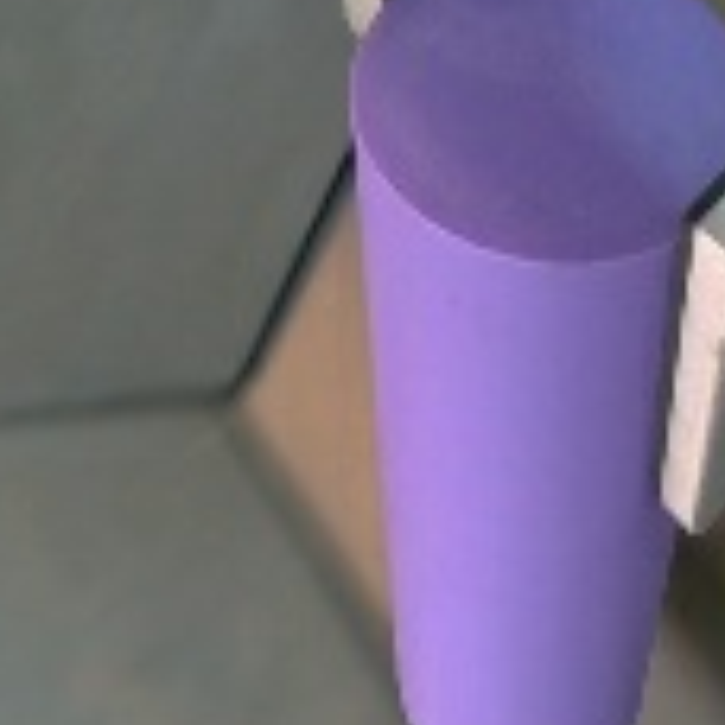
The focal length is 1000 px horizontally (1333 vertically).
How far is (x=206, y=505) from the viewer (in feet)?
1.728

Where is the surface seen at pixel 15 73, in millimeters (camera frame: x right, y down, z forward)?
(-157, -98, 501)

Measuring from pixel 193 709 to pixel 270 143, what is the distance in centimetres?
20.7

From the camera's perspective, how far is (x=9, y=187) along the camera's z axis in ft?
1.702

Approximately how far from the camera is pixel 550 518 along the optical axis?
132 millimetres

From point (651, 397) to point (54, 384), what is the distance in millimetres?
476

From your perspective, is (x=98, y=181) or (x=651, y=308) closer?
(x=651, y=308)

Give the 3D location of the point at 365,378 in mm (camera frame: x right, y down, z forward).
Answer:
(3, 7, 502)

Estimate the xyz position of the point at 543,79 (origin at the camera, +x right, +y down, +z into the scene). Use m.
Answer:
(0.023, -0.026, 0.125)

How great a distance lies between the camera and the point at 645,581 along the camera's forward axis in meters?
0.146

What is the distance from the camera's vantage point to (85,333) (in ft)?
1.782

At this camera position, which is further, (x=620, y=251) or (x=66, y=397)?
(x=66, y=397)

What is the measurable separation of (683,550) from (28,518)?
33.0cm

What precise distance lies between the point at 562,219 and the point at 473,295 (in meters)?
0.012

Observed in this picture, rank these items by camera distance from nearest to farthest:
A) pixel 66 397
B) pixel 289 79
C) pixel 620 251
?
pixel 620 251, pixel 289 79, pixel 66 397

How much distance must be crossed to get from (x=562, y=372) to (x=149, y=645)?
410 millimetres

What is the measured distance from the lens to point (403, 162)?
0.120m

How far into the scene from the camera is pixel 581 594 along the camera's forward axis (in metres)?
0.141

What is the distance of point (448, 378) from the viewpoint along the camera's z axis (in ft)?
0.410

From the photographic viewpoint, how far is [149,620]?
1.637ft

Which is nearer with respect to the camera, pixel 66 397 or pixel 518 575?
pixel 518 575

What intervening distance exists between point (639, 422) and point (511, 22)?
0.140 ft

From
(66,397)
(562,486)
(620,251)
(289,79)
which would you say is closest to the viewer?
(620,251)
